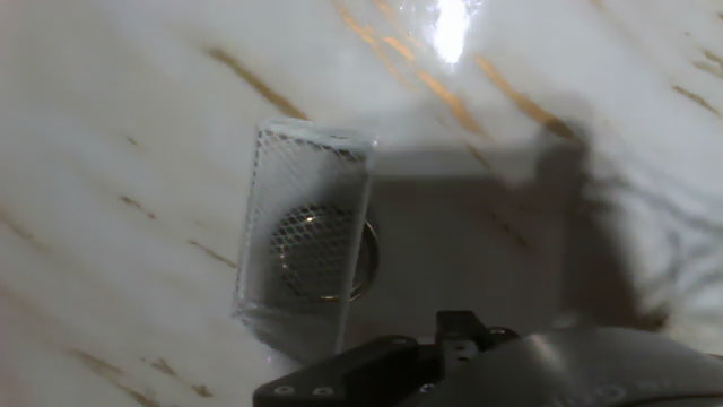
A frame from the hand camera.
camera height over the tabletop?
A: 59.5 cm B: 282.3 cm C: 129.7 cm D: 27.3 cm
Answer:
D
